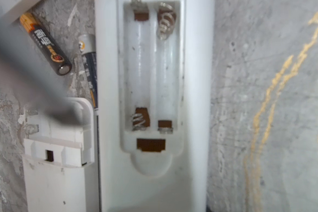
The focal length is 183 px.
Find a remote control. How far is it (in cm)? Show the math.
Position in the image: (152, 90)
Opposite edges: (96, 112), (209, 112)
Size in the image = 209 - 96 = 113 px
True size ≈ 4.6 cm
Depth = focal length × true size / size in the image = 183 × 4.6 / 113 = 7.4 cm
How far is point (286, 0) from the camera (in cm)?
7.2
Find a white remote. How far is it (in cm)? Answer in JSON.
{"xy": [154, 175], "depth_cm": 7.7}
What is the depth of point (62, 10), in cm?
11.5
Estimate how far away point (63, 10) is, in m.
0.11
